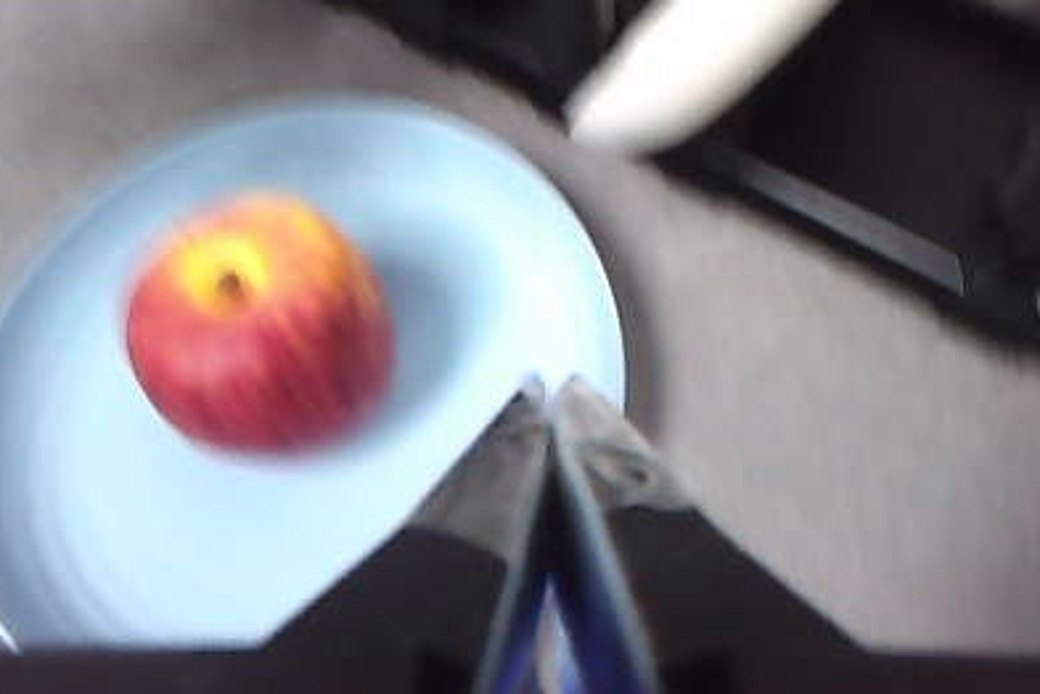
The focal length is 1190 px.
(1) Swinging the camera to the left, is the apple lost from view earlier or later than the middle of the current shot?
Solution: later
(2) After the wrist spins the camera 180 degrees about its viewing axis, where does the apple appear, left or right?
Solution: right
